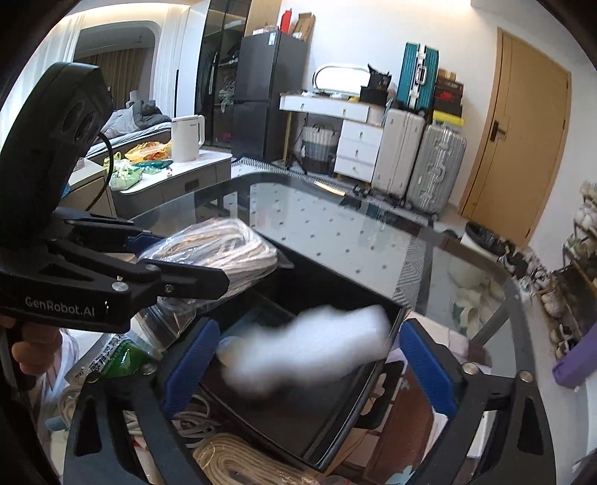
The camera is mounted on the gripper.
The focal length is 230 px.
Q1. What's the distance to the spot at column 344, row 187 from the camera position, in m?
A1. 1.87 m

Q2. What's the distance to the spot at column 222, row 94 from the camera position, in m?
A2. 2.01 m

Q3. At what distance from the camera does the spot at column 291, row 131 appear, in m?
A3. 2.13 m

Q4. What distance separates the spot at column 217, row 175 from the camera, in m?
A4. 0.98 m

